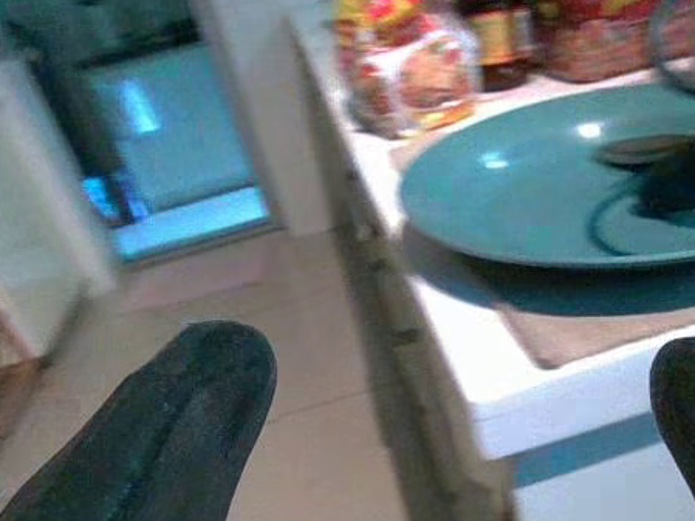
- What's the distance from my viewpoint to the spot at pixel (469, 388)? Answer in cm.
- The depth is 23.8cm.
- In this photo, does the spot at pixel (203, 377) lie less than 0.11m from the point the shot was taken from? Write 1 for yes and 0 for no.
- 1
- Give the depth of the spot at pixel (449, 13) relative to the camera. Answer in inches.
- Around 21.0in.
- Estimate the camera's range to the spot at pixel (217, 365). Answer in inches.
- Roughly 3.3in from the viewpoint.
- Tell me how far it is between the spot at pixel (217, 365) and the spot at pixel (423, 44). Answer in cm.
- They're about 47.9cm apart.
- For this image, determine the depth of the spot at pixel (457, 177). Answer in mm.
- Estimated at 366mm.
